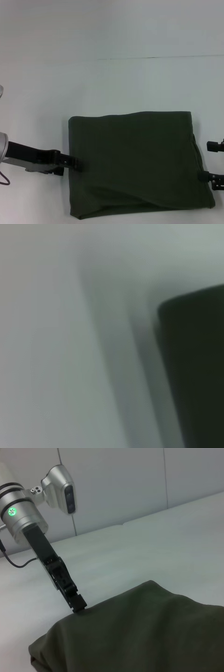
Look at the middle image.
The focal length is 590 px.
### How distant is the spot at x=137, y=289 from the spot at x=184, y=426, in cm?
~5.2 cm.

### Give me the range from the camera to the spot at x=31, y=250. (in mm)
~190 mm.

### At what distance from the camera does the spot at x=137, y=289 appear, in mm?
~212 mm.

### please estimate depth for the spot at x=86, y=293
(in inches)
~7.8 in.

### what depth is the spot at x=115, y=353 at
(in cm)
~19.6 cm.

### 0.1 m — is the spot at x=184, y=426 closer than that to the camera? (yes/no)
No.

